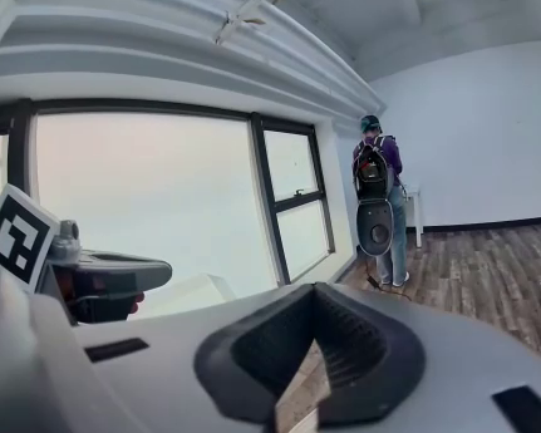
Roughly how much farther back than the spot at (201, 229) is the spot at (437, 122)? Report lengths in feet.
approx. 1.0 ft
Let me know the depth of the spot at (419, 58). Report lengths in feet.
approx. 5.2 ft
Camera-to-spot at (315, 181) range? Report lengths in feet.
approx. 7.6 ft
